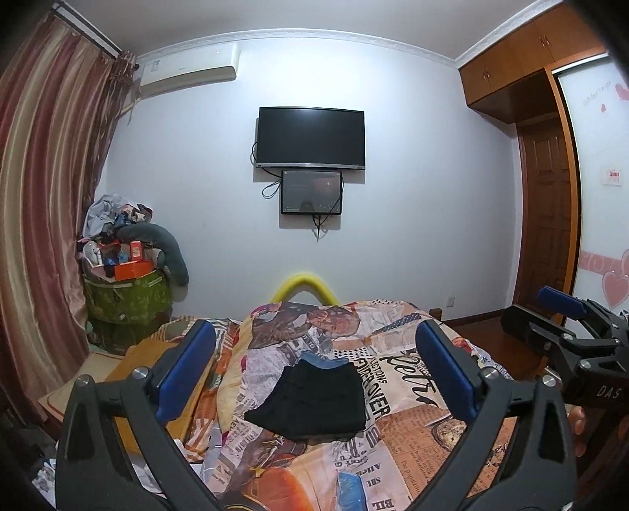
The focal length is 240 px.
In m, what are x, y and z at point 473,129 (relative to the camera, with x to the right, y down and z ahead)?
(1.406, -1.103, 1.618)

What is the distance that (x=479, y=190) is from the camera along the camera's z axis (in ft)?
5.600

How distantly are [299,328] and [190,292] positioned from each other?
45.87 inches

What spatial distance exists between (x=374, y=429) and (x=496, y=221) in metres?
2.171

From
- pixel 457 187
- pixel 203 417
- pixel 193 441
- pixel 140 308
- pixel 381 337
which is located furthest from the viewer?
pixel 457 187

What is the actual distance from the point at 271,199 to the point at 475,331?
202.3cm

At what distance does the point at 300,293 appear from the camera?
5.469 feet

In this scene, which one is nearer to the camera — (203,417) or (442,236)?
(203,417)

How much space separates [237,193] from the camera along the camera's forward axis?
153.8 cm

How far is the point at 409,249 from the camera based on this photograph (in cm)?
171.6

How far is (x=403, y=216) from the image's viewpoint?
167.0 centimetres

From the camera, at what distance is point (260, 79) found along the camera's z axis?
140.9 cm

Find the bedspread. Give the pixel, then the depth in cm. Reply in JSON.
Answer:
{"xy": [413, 425], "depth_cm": 38.6}

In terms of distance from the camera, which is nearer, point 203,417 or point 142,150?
point 203,417

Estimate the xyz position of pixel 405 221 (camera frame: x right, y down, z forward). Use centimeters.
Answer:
(65.9, -23.3, 167.8)

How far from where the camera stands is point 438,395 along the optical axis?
0.463 metres

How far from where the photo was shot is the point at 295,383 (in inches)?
21.69

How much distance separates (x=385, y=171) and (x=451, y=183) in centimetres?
60.2
